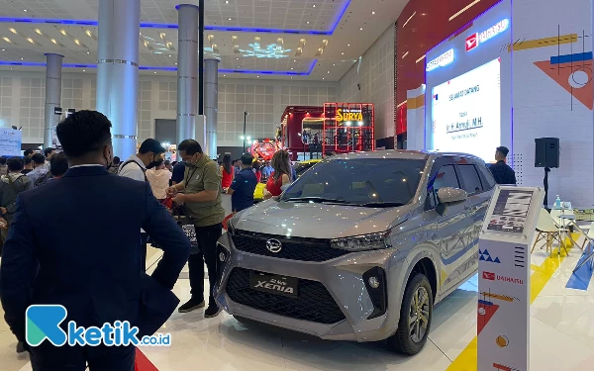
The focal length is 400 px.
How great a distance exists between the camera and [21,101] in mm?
29922

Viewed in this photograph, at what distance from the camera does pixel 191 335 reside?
344cm

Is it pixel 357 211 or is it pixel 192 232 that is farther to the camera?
pixel 192 232

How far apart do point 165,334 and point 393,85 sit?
16733mm

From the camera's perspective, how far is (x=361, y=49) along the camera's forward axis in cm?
2291

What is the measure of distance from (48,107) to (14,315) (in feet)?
91.7

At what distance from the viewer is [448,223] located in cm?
348

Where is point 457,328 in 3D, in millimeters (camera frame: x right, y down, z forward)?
(1425, 1271, 3574)

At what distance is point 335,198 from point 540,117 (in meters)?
7.39

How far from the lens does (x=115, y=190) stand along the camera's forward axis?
1.47 metres

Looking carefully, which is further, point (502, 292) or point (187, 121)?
point (187, 121)

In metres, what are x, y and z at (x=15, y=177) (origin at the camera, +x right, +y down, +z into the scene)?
(-3.36, -0.09, 4.81)

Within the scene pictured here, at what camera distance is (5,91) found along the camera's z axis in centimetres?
2975

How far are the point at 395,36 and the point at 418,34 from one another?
12.3ft

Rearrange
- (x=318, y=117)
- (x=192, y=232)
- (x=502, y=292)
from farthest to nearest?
(x=318, y=117) → (x=192, y=232) → (x=502, y=292)

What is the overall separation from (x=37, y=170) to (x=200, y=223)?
12.7 feet

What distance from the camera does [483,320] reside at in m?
2.23

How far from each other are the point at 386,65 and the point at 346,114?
2.97 meters

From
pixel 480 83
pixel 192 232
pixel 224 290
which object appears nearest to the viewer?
pixel 224 290

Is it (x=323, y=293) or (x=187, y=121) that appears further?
(x=187, y=121)

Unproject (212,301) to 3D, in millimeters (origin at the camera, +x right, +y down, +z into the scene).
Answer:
(-812, 1112, 3873)

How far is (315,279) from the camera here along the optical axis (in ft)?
8.75

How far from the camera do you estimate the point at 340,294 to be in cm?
260
